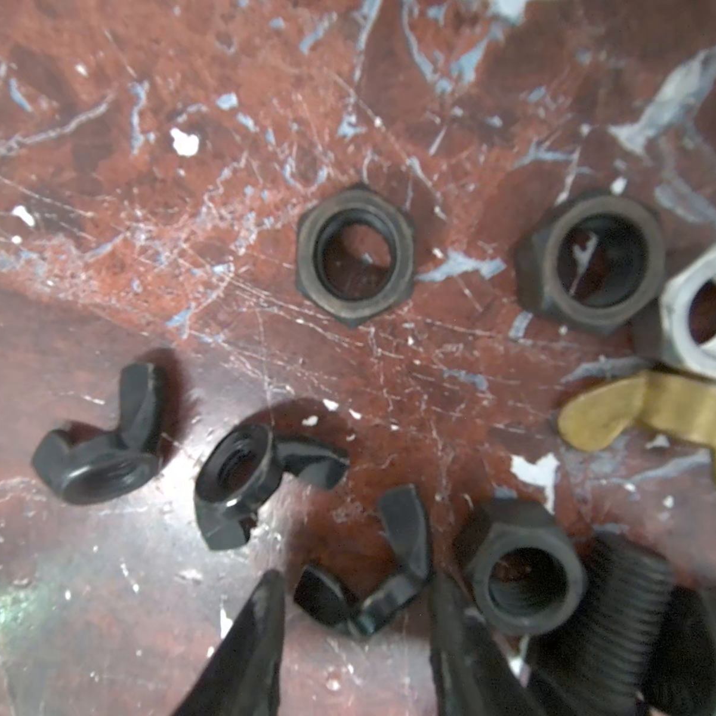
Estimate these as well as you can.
Pulling a string tight with the black wing nut seen at x=386, y=605 as the anchor and the black screw seen at x=617, y=607 as the far end, which way does it stretch in the image, right or left?
right
If the gripper and the black hex nut seen at x=522, y=570 were listed in the camera's left-to-right order, would the black hex nut seen at x=522, y=570 come last?
yes
In this frame rotated by 180 degrees, is the black screw seen at x=617, y=607 to the left or right of the black wing nut seen at x=386, y=605?
left
If the photo were rotated 180 degrees, which side would the black hex nut seen at x=522, y=570 end up on, left or right?
left
